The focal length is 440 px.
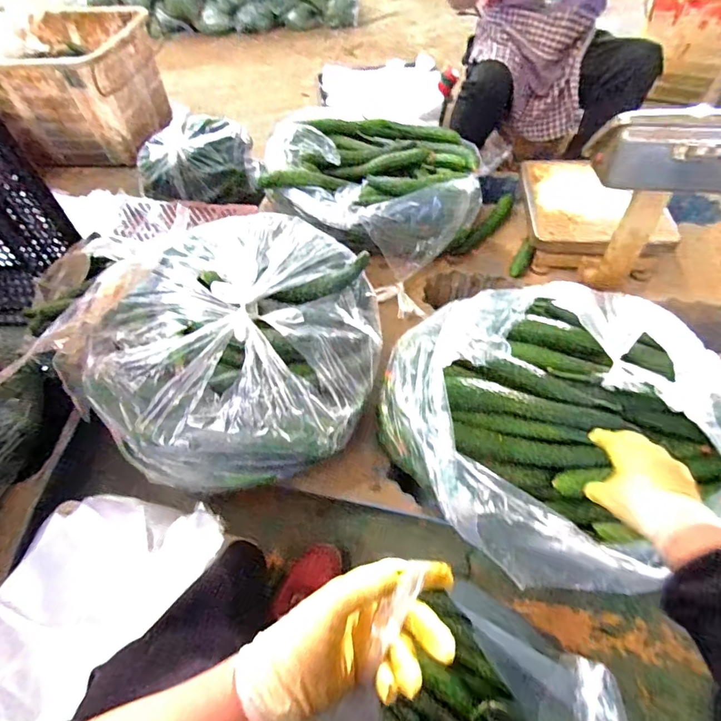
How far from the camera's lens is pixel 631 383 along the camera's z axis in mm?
586

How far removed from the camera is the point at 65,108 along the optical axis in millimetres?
1471

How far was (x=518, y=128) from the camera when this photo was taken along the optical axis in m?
1.23

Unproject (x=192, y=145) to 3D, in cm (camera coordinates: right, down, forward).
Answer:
(-47.5, -60.7, 123.0)

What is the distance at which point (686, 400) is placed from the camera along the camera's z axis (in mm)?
577

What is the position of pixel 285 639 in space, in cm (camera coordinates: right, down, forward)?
(-5.0, 18.7, 29.1)

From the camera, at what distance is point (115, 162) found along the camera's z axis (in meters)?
1.60

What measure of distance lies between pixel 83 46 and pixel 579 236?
80.02 inches

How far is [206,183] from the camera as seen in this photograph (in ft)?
4.14

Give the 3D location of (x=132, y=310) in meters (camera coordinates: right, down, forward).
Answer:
(-0.354, -0.077, 0.677)

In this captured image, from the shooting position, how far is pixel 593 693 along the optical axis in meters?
0.45

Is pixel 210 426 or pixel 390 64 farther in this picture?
pixel 390 64

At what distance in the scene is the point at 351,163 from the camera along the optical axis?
1019mm

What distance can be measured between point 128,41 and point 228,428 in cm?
167.5

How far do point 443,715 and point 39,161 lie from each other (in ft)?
6.31

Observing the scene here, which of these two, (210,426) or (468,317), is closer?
(210,426)

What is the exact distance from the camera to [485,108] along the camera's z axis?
1.19 meters

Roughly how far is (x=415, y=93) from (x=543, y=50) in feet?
1.81

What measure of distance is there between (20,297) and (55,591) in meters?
0.91

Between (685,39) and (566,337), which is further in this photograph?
(685,39)

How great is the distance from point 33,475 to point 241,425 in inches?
18.40

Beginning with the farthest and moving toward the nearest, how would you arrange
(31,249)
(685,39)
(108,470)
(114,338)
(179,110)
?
(685,39) > (179,110) > (31,249) > (108,470) > (114,338)

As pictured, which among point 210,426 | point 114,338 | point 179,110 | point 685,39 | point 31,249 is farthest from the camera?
point 685,39
